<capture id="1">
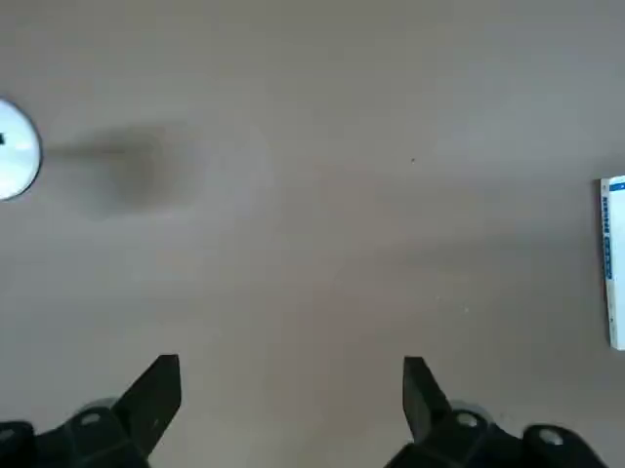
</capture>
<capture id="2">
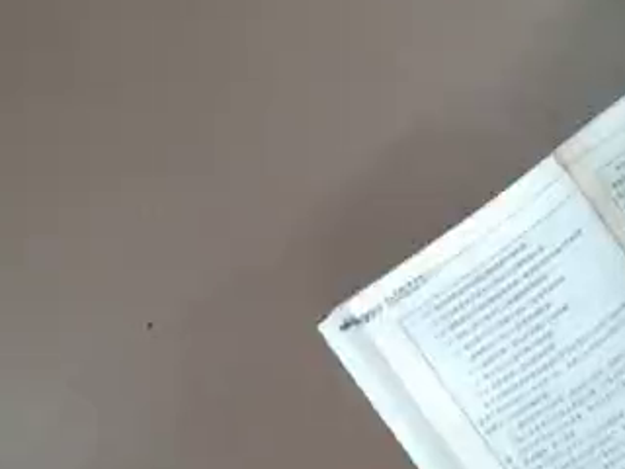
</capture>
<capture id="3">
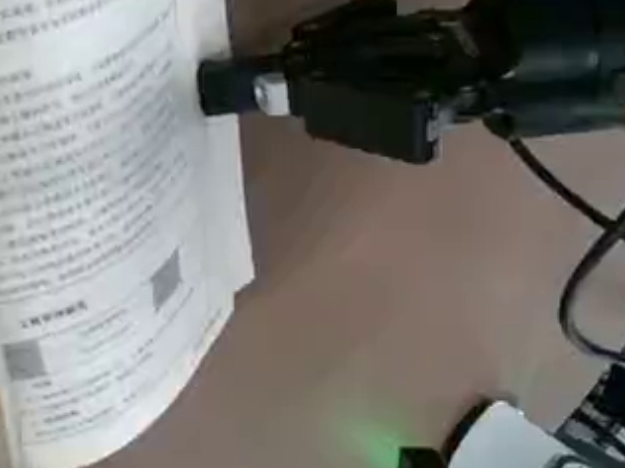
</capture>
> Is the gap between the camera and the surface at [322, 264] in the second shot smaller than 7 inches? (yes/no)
No
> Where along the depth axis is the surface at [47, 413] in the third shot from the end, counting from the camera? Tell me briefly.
Its depth is about 22.7 inches.
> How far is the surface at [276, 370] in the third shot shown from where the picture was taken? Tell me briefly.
Around 19.6 inches.
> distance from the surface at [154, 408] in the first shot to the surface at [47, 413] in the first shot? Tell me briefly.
Approximately 24.5 inches.
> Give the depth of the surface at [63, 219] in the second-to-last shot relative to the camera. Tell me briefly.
17.0 inches.
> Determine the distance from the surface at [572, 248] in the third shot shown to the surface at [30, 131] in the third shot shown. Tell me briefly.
Somewhere around 30.1 inches.
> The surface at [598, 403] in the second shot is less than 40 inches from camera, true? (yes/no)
Yes
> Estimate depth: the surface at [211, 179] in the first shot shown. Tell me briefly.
That's 20.3 inches.
